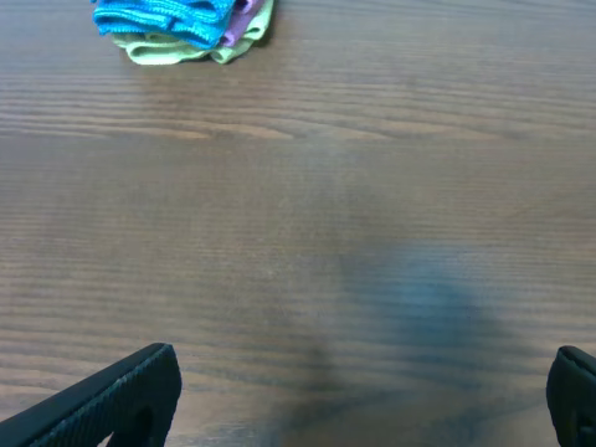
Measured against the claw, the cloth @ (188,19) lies left.
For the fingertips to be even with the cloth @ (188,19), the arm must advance 11in.
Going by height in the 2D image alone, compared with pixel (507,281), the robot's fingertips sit lower.
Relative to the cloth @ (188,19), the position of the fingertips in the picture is lower.
